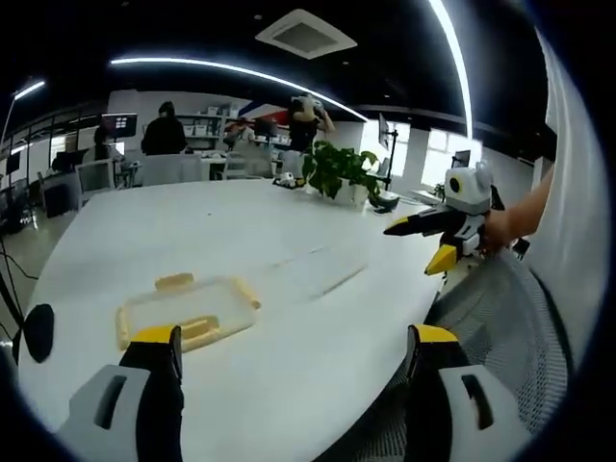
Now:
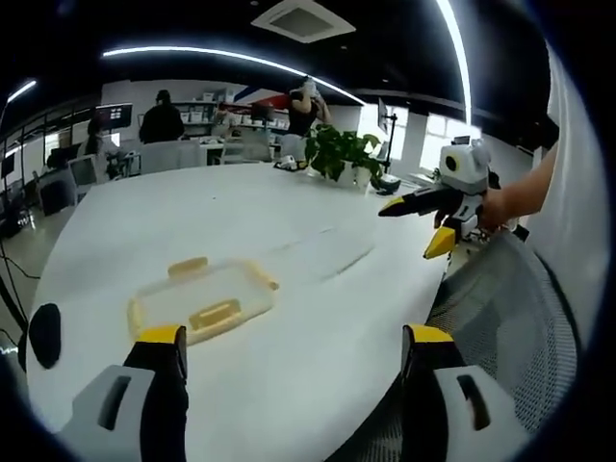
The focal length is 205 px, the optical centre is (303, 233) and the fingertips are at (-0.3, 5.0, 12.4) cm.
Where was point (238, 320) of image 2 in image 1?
[217, 336]
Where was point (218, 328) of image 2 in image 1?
[196, 342]
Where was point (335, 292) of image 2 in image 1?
[320, 312]
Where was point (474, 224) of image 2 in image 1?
[476, 243]
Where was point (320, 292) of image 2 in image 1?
[304, 311]
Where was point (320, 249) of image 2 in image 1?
[310, 269]
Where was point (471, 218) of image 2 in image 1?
[472, 237]
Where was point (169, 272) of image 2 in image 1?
[156, 286]
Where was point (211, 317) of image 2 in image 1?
[189, 330]
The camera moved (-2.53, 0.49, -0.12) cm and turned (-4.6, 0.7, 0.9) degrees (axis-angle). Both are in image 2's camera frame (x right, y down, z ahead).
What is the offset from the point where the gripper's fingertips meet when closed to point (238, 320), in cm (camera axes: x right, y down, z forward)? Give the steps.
In image 1: (217, 336)
Lens distortion: too large to triangulate
Depth by eye: about 20.7 cm
Right of the camera: about -7.4 cm
Down from the camera: about 9.9 cm
From the fingertips = (right, down, depth) - fingertips = (-7.4, 9.9, 20.7) - (-0.3, 5.0, 12.4) = (-7.1, 4.9, 8.3) cm
Between the fingers? no
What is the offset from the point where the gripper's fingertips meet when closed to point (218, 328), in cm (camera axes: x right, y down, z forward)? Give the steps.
In image 1: (196, 342)
Lens distortion: too large to triangulate
Depth by eye: about 18.8 cm
Right of the camera: about -9.2 cm
Down from the camera: about 10.2 cm
From the fingertips = (right, down, depth) - fingertips = (-9.2, 10.2, 18.8) - (-0.3, 5.0, 12.4) = (-8.9, 5.2, 6.4) cm
Between the fingers? no
